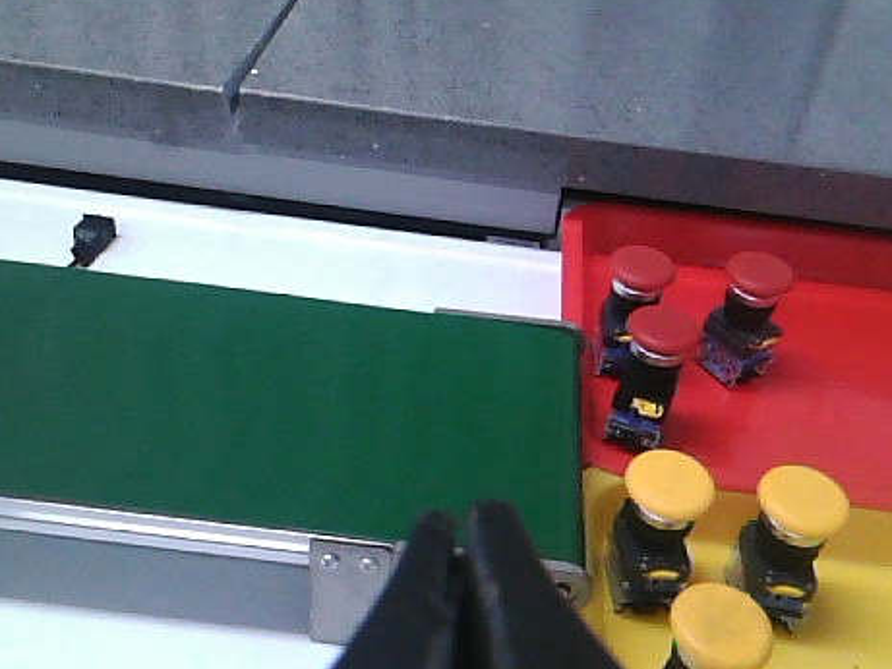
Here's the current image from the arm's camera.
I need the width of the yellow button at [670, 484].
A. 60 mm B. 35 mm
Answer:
B
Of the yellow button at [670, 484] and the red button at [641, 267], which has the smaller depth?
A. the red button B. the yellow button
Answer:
B
